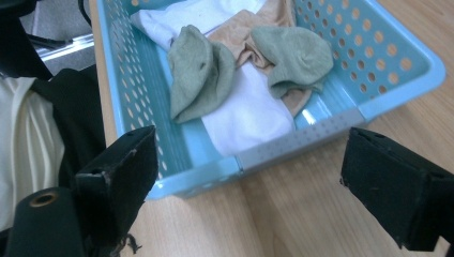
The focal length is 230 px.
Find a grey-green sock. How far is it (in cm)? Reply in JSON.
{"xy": [292, 46], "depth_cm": 23.6}
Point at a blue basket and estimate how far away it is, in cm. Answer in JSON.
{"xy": [388, 70], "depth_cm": 18.1}
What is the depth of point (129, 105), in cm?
17.7
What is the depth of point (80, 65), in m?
1.112
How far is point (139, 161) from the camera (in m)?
0.079
